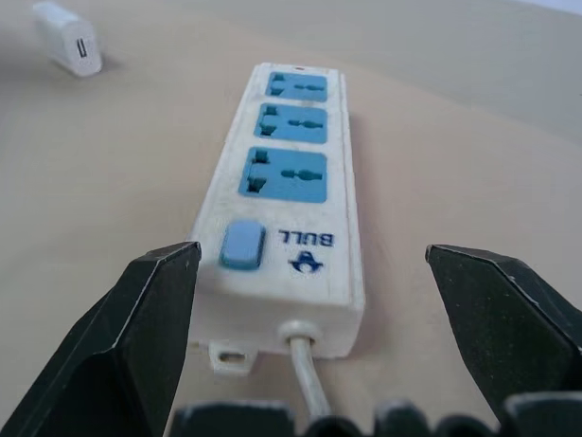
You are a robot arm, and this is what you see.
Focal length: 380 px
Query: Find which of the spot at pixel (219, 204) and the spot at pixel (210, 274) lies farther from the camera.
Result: The spot at pixel (219, 204).
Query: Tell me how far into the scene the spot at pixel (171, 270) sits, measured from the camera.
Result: 3.1 inches.
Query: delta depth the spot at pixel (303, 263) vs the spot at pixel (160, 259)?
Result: 1.7 inches.
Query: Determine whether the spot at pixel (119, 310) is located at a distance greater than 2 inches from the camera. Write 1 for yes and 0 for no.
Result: 1
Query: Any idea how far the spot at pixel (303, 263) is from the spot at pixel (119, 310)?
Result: 2.6 inches.
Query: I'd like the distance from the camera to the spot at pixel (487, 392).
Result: 3.0 inches.
